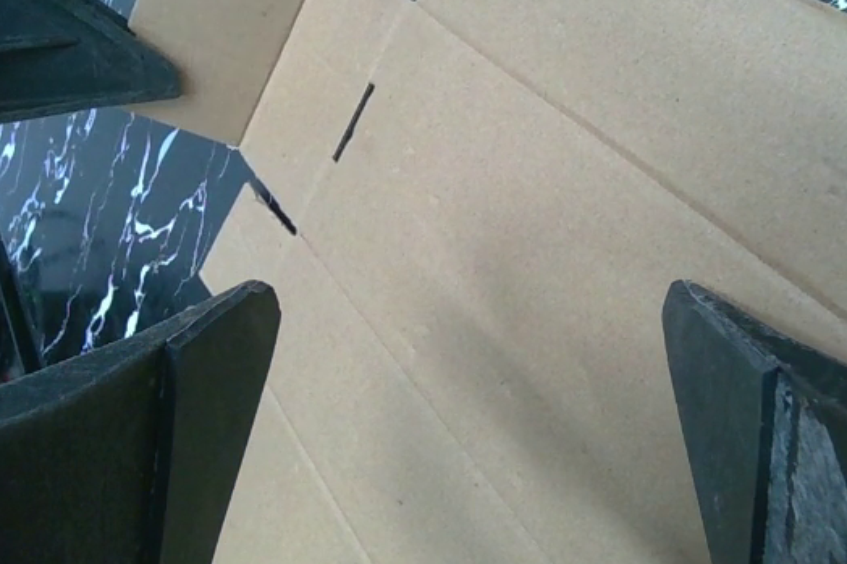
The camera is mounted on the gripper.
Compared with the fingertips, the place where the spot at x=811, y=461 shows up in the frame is lower.
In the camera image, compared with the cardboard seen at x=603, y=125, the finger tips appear lower.
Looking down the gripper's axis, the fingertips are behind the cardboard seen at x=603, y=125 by 1.8 inches.
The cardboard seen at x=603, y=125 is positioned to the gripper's right.
